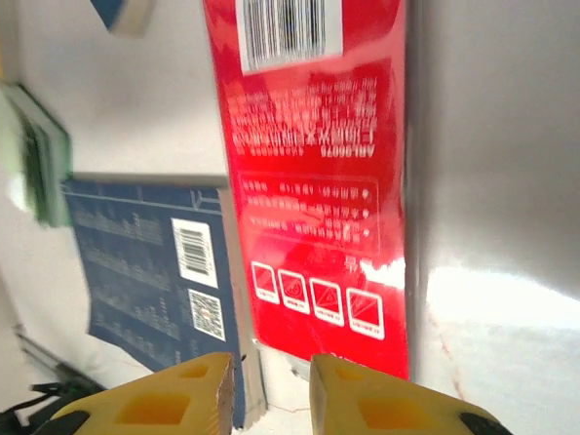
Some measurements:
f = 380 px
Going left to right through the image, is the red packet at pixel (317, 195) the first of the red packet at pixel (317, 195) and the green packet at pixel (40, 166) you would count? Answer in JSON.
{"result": "no"}
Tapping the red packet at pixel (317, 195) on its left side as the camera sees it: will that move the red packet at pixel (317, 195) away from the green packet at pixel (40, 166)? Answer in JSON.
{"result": "yes"}
